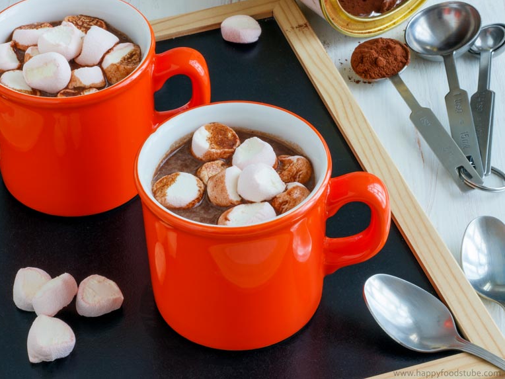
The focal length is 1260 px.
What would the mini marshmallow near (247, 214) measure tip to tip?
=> 0.02 m
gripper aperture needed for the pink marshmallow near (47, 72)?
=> 0.02 m
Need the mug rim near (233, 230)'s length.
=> 0.08 m
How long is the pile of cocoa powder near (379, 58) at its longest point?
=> 0.03 m
